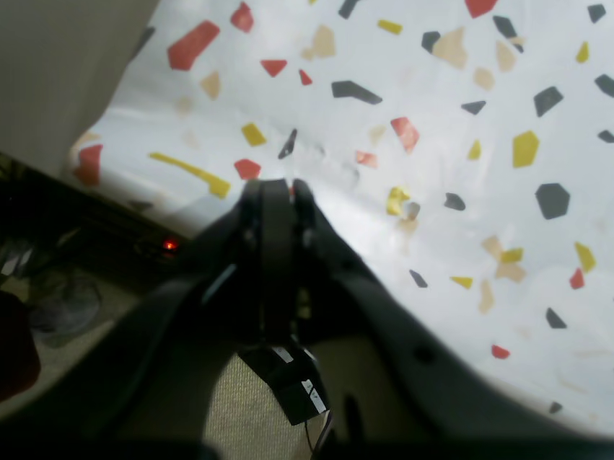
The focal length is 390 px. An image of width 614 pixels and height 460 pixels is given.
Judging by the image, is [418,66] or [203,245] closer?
[203,245]

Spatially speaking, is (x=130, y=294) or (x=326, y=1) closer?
(x=326, y=1)

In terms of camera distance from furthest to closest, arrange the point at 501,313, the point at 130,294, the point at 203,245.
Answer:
the point at 130,294
the point at 501,313
the point at 203,245

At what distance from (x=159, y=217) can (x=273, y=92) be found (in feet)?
0.20

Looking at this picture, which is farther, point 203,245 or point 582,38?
point 582,38

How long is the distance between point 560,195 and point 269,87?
0.407ft

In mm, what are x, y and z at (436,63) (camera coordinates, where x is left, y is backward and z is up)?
(-50, -157, 65)

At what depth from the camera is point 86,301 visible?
84.2 cm

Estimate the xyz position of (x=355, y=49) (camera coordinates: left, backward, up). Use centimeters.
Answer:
(-1.8, -15.2, 6.9)

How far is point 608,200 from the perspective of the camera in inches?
6.67

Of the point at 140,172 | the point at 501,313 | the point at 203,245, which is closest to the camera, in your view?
the point at 203,245

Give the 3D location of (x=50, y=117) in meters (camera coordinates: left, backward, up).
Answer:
(0.097, -0.139, 0.043)

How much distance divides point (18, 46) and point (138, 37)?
51mm

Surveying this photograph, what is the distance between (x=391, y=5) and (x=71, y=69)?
124mm

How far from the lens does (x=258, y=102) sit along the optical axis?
5.72 inches

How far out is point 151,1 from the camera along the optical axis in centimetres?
14.2

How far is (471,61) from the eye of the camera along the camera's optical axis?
0.16m

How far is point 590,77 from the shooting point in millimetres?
166

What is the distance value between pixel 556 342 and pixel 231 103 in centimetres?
15.7

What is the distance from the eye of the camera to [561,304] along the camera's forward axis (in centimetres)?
16.6

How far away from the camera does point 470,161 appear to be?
0.525ft

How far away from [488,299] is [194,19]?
0.15m

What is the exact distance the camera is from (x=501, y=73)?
16.1 centimetres
